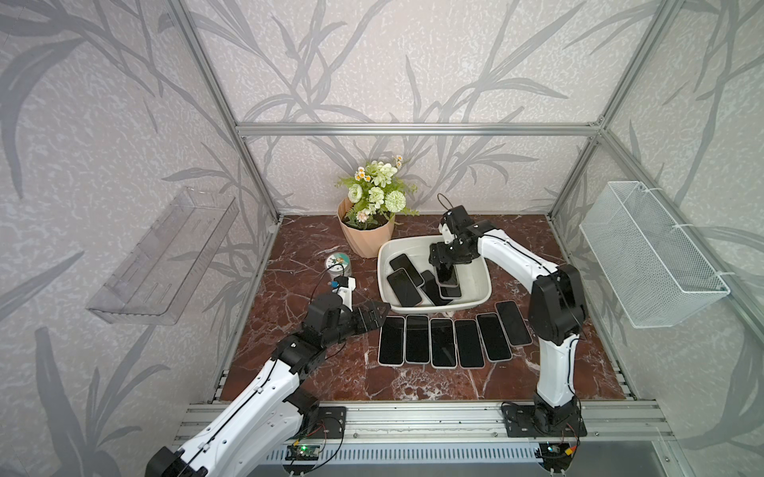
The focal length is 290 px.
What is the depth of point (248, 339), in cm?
89.5
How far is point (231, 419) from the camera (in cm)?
45.4
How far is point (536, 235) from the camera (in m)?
1.166
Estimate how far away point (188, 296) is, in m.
0.625
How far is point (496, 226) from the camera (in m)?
0.694
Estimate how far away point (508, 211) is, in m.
1.279
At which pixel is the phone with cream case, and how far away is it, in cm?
(443, 336), 88.6 cm
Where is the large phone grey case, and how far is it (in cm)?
(492, 332), 89.6 cm
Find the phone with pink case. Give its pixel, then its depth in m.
(392, 331), 0.901 m
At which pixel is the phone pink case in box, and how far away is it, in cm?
(470, 355), 85.4 cm
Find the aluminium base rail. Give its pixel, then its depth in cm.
(346, 427), 76.7 cm
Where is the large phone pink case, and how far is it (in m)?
(406, 294), 0.966 m
